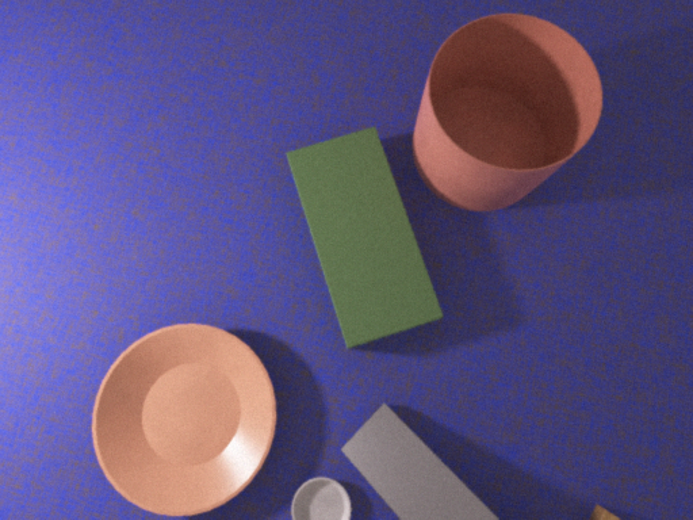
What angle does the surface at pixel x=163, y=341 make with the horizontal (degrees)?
33

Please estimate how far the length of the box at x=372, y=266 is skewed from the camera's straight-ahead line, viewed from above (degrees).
17

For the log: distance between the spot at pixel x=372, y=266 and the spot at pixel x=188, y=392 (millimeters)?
201

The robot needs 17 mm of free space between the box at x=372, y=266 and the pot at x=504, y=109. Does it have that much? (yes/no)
Yes.

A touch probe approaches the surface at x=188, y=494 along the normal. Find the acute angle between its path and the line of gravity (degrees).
33

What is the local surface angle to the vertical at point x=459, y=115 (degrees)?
90

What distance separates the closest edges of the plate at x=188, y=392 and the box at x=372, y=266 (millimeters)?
72

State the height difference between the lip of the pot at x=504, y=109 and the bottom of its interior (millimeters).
102

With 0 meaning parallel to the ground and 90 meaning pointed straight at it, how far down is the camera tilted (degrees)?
78

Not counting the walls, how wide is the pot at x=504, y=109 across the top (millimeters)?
135

